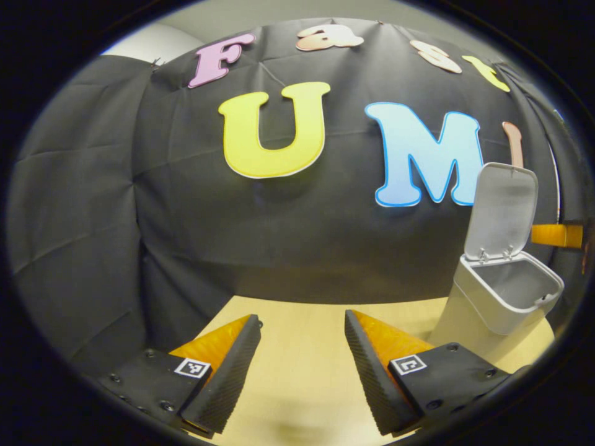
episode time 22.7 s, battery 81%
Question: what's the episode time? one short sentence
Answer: The episode time is 22.7 s.

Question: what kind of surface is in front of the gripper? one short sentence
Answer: It's a light wood tabletop.

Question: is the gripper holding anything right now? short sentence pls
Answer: The gripper isn't holding anything; its fingers are open and empty.

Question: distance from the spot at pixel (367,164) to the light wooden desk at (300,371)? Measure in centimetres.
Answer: 64.1

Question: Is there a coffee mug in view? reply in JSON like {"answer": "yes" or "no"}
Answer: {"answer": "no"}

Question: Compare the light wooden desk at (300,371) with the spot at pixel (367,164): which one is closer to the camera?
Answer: light wooden desk at (300,371)

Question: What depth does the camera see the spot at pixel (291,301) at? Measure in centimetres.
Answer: 65.1

